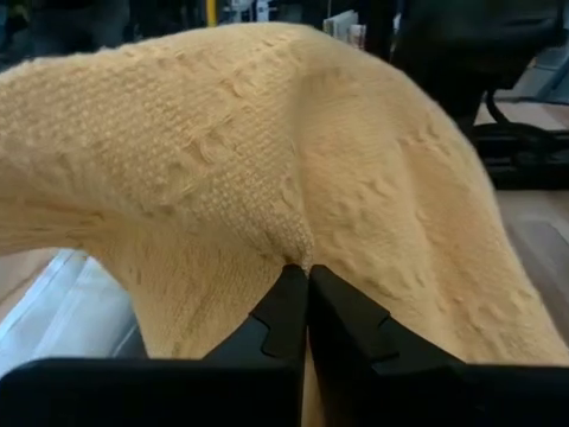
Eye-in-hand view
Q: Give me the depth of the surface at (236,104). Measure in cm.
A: 11.8 centimetres
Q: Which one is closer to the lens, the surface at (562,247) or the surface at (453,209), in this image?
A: the surface at (453,209)
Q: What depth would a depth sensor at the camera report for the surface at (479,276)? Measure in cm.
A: 13.1 centimetres
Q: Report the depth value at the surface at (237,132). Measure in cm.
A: 11.5 centimetres
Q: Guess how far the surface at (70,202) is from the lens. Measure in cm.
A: 11.3 centimetres
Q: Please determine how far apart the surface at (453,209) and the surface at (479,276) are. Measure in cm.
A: 2.4 centimetres
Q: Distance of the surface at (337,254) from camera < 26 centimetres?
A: yep
